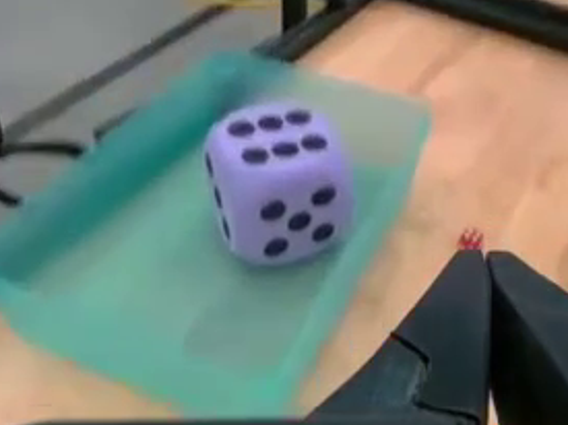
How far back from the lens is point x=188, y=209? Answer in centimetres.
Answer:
49.8
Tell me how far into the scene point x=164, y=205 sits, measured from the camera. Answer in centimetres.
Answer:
50.0
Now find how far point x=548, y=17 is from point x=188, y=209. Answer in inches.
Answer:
17.9
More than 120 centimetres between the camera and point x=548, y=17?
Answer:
No
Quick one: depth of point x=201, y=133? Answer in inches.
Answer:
21.5
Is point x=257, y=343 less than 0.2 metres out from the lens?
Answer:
No
